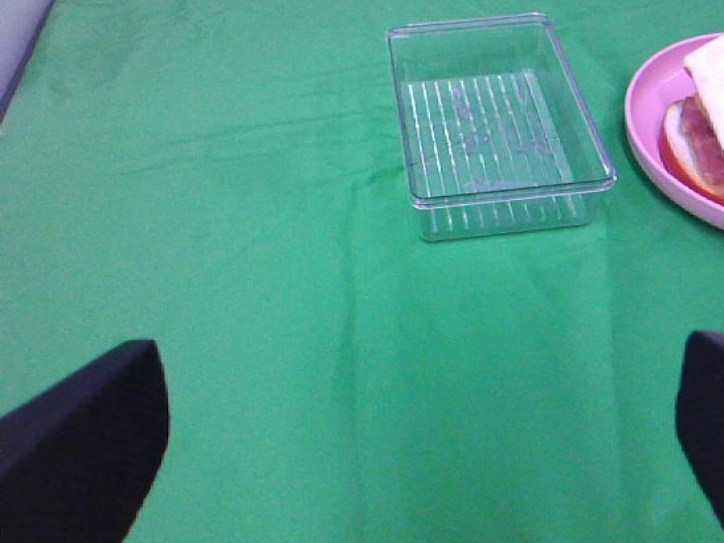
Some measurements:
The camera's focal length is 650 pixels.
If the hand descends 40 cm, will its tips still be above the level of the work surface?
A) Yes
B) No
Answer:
B
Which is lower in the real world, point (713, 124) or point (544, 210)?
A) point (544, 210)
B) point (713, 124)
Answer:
A
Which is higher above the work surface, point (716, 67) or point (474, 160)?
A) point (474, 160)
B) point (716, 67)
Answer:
B
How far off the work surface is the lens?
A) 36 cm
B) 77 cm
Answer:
A
